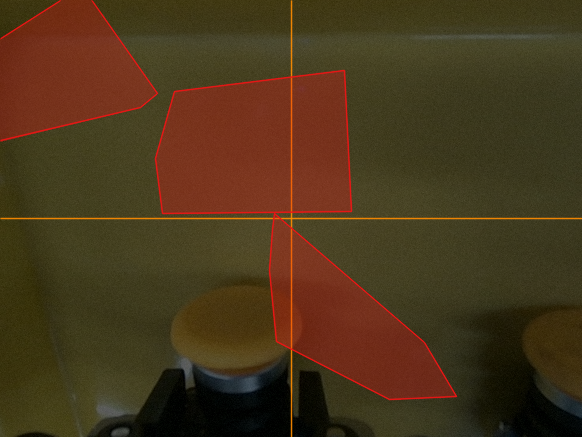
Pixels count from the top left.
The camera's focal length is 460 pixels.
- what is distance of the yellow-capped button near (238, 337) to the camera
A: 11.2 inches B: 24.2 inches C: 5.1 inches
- C
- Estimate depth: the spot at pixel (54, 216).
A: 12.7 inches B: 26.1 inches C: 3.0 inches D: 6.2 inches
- D
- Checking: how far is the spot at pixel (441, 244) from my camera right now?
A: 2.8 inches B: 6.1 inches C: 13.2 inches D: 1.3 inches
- B
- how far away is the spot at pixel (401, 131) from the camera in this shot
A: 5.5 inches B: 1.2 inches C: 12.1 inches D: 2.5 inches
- A
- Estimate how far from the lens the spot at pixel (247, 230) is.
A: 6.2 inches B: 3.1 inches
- A
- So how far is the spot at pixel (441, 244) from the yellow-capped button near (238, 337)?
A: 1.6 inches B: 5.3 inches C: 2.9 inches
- C
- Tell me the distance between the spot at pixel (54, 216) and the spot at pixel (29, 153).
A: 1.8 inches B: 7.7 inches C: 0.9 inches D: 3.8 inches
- C
